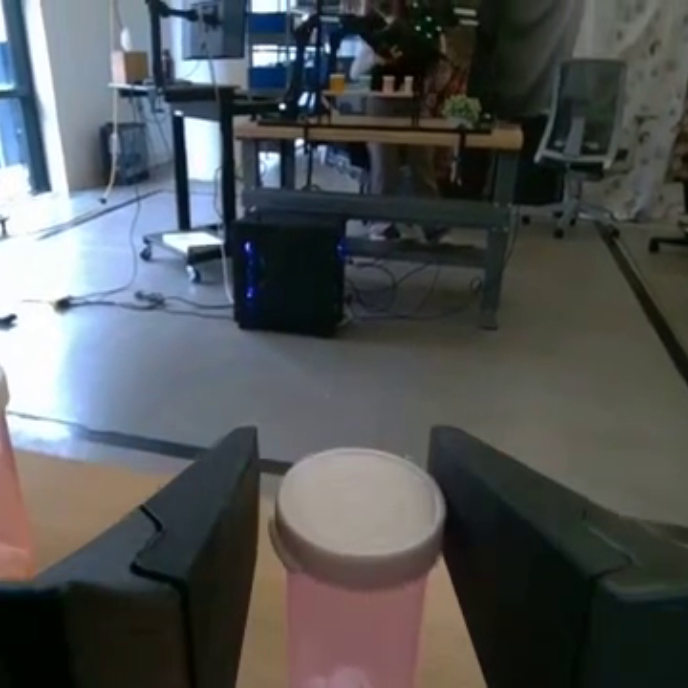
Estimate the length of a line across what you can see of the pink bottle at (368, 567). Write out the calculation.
Real size ≈ 2.2 cm
Edge pixels: (285, 567), (434, 567)
Apparent size = 434 − 285 = 149 px
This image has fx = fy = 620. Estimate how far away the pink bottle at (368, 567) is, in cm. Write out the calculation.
Distance from the camera = focal length × real size / apparent size = 620 × 2.2 / 149 = 9.2 cm
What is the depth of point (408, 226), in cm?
302.6
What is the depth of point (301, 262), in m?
2.63
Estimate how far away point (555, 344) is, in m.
2.70
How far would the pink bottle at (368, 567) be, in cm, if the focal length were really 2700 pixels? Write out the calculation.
Distance from the camera = focal length × real size / apparent size = 2700 × 2.2 / 149 = 39.9 cm
